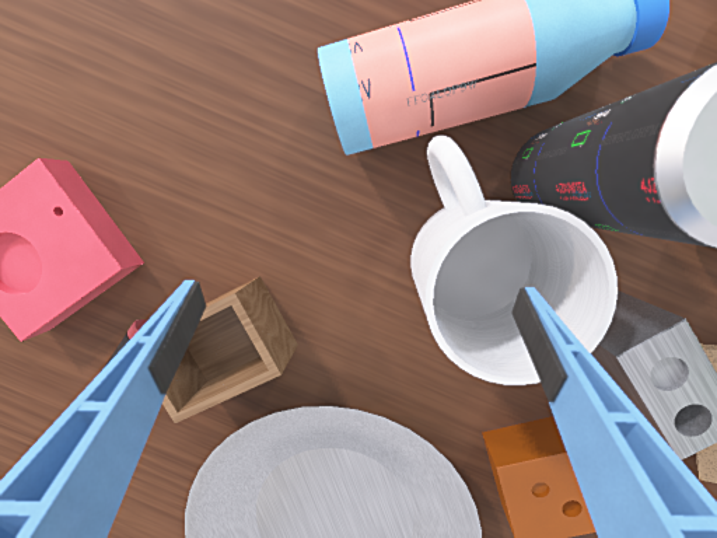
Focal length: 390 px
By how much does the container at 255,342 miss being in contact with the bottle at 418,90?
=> 3.7 inches
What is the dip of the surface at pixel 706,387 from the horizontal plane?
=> 0 degrees
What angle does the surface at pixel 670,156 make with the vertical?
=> 45 degrees
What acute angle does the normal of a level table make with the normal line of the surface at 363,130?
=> 49 degrees
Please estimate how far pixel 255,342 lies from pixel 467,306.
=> 5.1 inches
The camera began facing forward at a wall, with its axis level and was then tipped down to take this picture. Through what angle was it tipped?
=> 79 degrees
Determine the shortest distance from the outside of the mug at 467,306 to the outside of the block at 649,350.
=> 0.8 inches
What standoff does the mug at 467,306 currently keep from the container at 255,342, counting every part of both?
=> 3.4 inches
